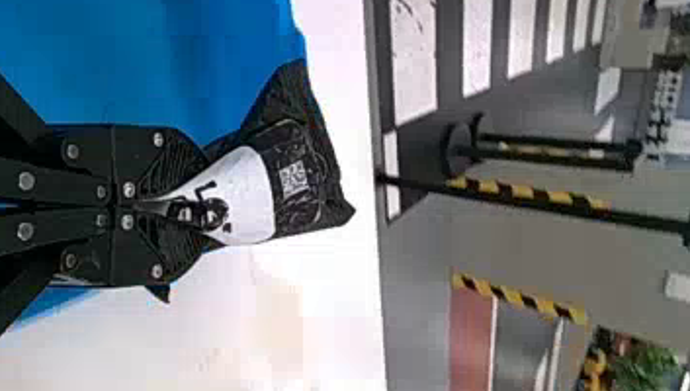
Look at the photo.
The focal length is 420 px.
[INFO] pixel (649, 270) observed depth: 201 cm
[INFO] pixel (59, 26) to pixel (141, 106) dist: 7 cm
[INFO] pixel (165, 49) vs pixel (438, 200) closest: Pixel (165, 49)
